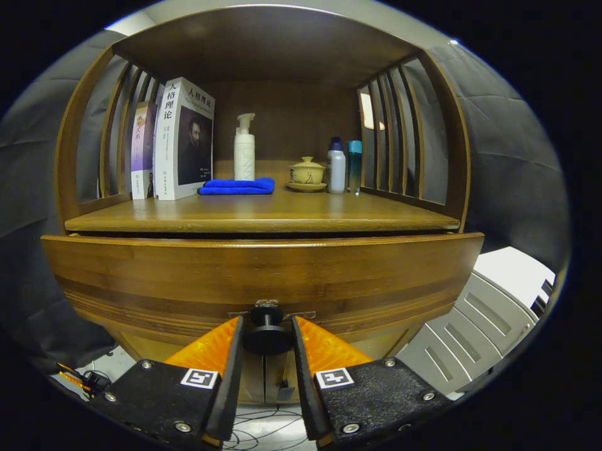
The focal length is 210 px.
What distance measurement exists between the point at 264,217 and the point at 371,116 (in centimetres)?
46.3

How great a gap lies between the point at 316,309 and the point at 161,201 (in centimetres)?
29.0

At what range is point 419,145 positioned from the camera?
0.946 ft

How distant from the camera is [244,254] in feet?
0.43

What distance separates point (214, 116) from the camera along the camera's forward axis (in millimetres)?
429

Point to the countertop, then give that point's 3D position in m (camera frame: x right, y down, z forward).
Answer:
(261,216), at (-0.037, -0.010, 0.191)

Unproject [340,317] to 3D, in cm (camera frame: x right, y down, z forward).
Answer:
(3.8, 9.4, 16.6)

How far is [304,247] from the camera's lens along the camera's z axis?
13.8 cm

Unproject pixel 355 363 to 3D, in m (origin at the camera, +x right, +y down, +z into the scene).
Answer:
(0.030, 0.074, 0.074)

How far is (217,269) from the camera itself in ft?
0.43

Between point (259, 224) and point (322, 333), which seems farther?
point (259, 224)

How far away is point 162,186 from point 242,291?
261 millimetres

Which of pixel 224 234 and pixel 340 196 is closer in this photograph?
pixel 224 234

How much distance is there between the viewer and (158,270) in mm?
124

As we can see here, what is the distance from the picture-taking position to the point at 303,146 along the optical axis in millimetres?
509

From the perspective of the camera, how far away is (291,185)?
42.0 cm

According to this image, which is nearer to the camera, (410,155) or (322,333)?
(322,333)

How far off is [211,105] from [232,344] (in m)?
0.51
